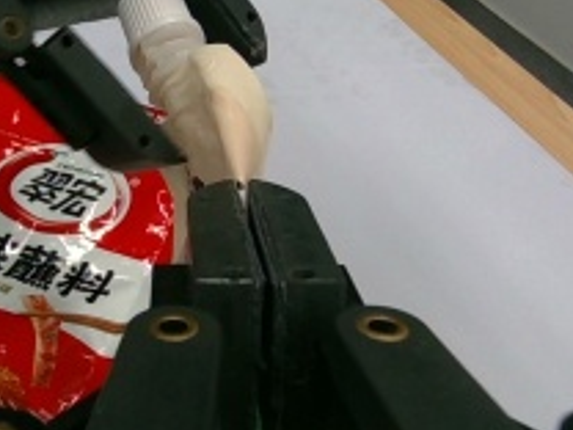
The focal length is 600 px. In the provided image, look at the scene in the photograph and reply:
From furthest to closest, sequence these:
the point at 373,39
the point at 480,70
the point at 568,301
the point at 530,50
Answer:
the point at 530,50 → the point at 480,70 → the point at 373,39 → the point at 568,301

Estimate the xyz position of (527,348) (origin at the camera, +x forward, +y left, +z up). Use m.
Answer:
(0.339, -0.123, -0.069)

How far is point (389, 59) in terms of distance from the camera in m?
0.48

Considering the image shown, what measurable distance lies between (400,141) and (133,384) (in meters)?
0.38

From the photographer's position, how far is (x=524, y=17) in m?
1.53

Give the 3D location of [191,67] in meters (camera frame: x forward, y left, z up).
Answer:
(0.110, 0.018, 0.028)

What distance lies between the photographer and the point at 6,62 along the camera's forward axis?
0.395ft

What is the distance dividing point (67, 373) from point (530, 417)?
0.22 metres

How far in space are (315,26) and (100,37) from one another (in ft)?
0.57

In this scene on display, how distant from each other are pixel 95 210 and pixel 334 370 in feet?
0.90

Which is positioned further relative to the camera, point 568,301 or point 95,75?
point 568,301

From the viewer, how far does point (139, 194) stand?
33.2cm

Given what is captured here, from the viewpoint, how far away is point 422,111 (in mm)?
448

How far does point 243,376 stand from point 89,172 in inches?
11.13

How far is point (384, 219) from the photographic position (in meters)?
0.38

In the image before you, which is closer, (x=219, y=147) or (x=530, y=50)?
(x=219, y=147)

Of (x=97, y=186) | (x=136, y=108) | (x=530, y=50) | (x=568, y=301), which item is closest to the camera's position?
(x=136, y=108)

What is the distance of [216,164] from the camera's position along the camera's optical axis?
0.355ft

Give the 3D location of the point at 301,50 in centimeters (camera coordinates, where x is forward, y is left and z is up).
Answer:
(46.7, -1.0, 12.7)

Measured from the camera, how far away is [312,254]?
0.277 feet

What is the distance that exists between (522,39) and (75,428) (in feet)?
5.47

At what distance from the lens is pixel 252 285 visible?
0.257 feet

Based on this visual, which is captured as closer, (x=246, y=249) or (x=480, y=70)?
(x=246, y=249)
